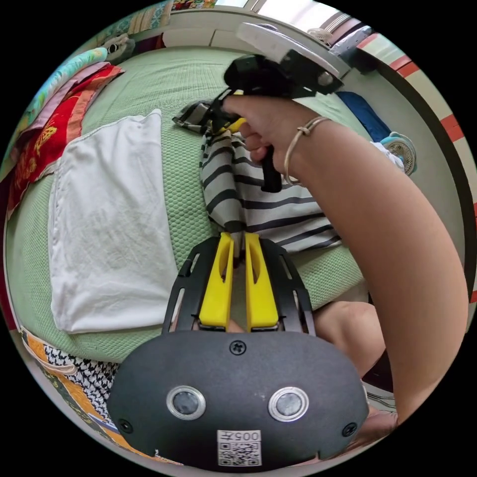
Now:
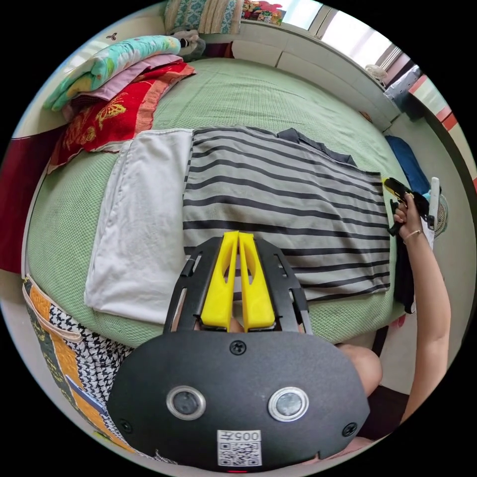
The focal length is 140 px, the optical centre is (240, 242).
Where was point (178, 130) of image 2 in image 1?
[100, 128]
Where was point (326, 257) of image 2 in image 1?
[281, 210]
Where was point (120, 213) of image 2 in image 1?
[61, 228]
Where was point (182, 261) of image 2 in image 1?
[119, 257]
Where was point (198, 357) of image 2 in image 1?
on the gripper
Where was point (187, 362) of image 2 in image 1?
on the gripper
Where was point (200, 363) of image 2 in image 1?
on the gripper
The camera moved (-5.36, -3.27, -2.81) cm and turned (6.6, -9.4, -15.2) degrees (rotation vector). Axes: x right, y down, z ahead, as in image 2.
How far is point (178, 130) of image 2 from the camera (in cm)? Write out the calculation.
Match in image 1: (100, 128)
Lens distortion: too large to triangulate
Depth ≈ 22.6 cm
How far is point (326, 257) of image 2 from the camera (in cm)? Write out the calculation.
Match in image 1: (281, 210)
Lens distortion: too large to triangulate
Depth ≈ 24.1 cm
